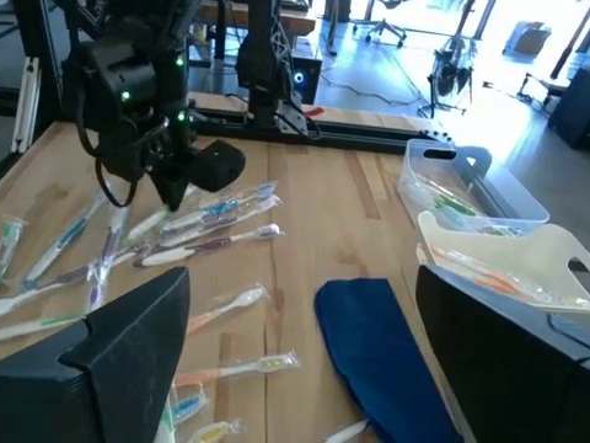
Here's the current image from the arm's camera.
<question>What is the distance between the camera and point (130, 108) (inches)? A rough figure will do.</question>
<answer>14 inches</answer>
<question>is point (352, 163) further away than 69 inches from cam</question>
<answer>no</answer>
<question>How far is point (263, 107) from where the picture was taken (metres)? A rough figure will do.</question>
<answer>0.70 metres</answer>
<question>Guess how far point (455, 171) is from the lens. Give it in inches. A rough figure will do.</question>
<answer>27 inches</answer>
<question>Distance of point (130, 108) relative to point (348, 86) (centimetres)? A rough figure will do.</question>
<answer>323 centimetres</answer>
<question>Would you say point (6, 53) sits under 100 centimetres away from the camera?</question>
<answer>no</answer>
